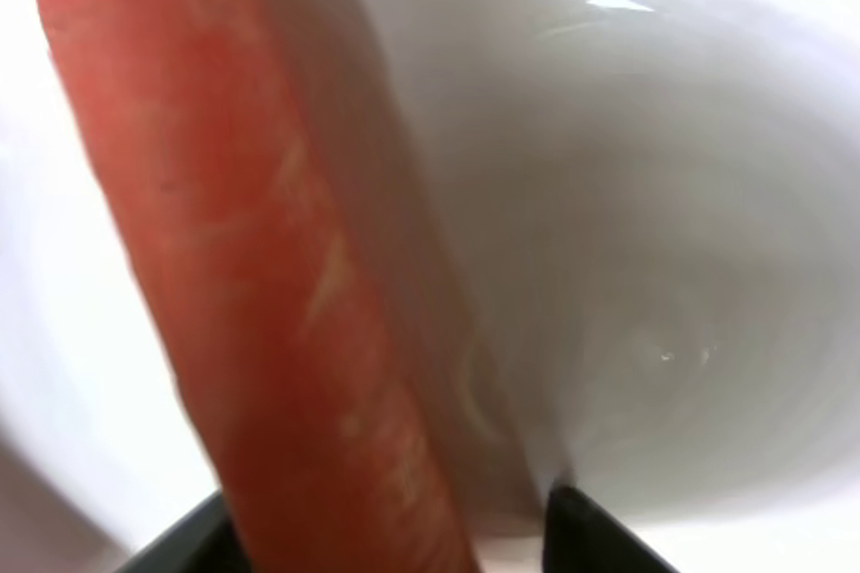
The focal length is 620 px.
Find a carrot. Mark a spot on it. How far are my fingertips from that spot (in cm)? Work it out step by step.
Where the fingertips would meet: pixel (399, 512), depth ≈ 9.5 cm
Carrot: pixel (261, 299), depth ≈ 6.8 cm
Ahead = object depth − fingertip depth = 6.8 − 9.5 = -2.7 cm
Right of the fingertips ≈ -1.5 cm
Down from the fingertips ≈ -3.3 cm
Total distance = √(ahead² + right² + down²) = √((-2.7)² + (-1.5)² + (-3.3)²) = 4.5 cm
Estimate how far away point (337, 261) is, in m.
0.069
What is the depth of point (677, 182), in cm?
6.7
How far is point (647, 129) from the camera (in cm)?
6.4
